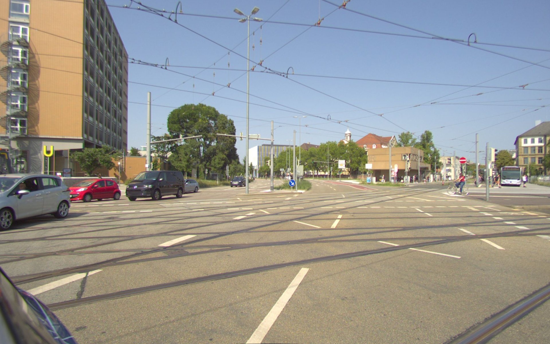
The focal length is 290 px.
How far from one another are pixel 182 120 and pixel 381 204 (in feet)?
236

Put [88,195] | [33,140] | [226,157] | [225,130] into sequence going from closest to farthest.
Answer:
[88,195] → [33,140] → [225,130] → [226,157]

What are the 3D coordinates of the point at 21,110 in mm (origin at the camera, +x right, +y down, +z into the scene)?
(-38454, -9053, 44092)

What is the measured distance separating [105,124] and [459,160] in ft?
221

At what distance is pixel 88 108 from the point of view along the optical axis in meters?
52.3

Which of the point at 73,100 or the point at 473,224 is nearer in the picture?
the point at 473,224

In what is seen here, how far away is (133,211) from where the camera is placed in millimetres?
12197

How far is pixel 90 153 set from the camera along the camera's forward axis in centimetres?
4682

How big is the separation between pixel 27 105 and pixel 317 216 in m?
54.9

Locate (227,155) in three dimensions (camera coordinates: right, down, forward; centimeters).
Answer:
(-1139, -404, 7566)

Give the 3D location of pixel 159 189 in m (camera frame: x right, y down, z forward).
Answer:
(-7.34, 1.19, 18.89)

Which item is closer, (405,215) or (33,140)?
(405,215)

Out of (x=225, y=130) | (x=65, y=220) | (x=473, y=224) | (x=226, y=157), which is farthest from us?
(x=226, y=157)

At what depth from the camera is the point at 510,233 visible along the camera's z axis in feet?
23.6

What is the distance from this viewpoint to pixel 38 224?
8.77 metres

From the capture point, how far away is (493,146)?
58.9ft

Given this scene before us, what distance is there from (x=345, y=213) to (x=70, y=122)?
5201 centimetres

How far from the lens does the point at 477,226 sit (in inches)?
315

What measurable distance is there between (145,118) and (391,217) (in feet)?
95.0

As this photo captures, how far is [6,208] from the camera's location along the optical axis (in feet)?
26.6

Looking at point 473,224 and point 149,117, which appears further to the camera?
point 149,117

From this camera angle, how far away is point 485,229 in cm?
773

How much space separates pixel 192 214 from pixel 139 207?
4058mm
